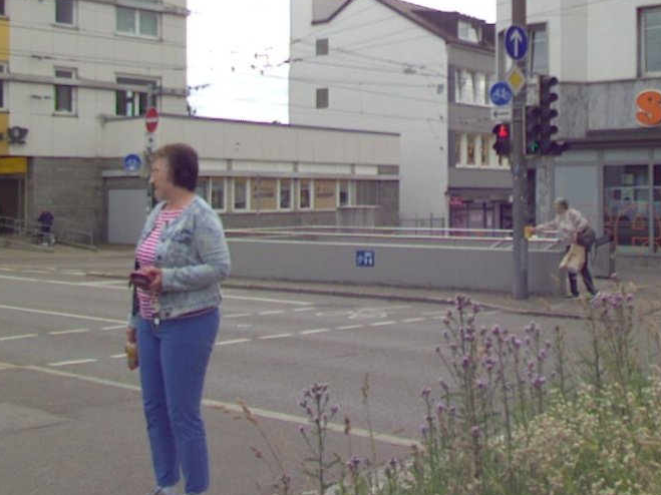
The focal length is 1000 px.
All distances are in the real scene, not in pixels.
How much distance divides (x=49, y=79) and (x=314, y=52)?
80.1ft

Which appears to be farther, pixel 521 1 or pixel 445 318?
pixel 521 1

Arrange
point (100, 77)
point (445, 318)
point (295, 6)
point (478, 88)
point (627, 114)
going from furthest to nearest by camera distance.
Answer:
point (295, 6)
point (478, 88)
point (100, 77)
point (627, 114)
point (445, 318)

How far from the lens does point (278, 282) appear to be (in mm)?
20755

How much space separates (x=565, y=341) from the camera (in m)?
11.5

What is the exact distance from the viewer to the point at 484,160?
59.8 m

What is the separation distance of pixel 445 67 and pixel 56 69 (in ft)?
76.5

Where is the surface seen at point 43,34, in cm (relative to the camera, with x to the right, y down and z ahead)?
(-1138, -826, 3963)

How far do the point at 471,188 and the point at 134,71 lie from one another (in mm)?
22468

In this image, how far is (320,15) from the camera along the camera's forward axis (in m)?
62.0

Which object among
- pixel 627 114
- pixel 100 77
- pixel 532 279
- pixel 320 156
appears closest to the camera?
pixel 532 279

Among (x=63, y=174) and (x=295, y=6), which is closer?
(x=63, y=174)

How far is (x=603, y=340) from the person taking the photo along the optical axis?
1149cm

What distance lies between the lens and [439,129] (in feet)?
183

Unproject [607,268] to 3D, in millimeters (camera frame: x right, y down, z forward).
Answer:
(5509, 385, 19766)

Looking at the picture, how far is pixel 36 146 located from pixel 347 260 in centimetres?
2373

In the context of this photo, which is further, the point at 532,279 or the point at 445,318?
the point at 532,279

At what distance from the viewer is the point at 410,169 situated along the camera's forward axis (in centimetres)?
5721

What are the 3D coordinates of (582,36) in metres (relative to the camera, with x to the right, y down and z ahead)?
(5.86, -4.77, 22.74)

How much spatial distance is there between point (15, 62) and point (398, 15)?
25345 mm

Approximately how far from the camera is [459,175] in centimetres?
5618

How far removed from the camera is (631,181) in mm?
31169

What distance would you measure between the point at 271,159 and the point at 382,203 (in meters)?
8.68
